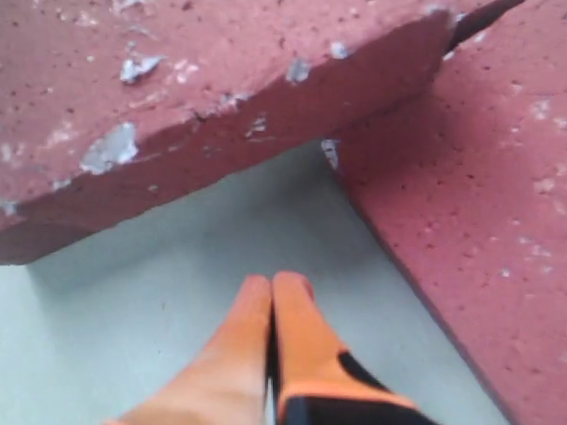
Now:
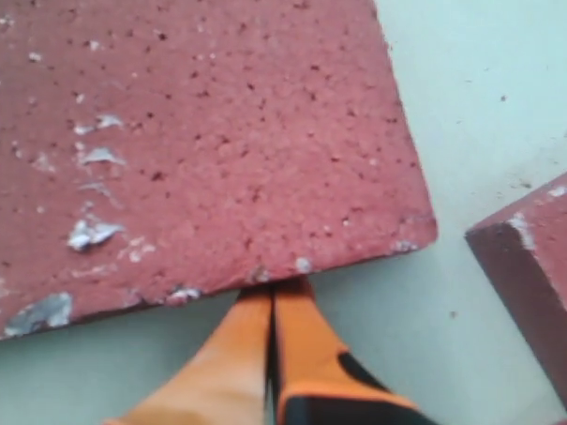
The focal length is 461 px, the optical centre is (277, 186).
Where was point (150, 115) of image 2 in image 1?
out of view
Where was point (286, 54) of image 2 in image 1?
out of view
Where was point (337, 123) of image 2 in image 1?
out of view
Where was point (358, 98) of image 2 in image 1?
out of view
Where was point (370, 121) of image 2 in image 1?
out of view
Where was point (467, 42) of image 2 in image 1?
out of view
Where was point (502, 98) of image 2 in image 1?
out of view
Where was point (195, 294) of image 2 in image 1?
moved
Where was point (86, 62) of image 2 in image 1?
out of view
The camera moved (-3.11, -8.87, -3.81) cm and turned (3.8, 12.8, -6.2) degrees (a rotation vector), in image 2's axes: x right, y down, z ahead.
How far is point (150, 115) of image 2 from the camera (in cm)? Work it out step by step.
Same point in image 1: out of view, so can't triangulate
Depth by eye ≈ 10.6 cm
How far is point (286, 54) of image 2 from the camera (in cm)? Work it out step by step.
Same point in image 1: out of view, so can't triangulate
Depth by eye ≈ 10.9 cm
